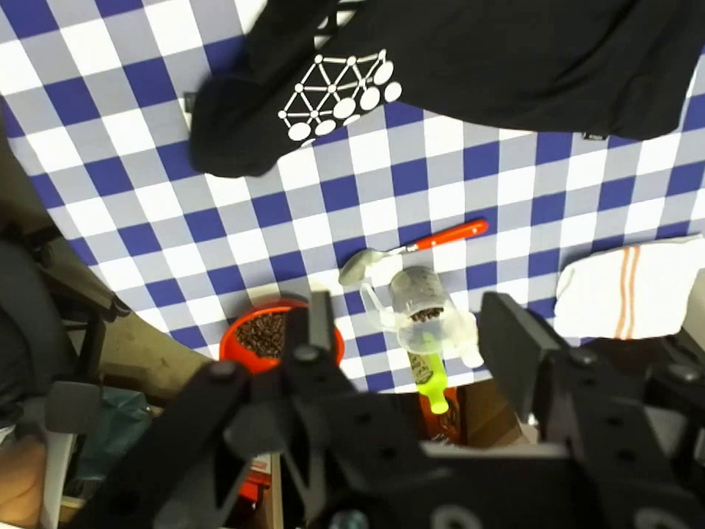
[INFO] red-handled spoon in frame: YES
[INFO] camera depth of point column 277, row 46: 47.1 centimeters
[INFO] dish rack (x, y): no dish rack in view
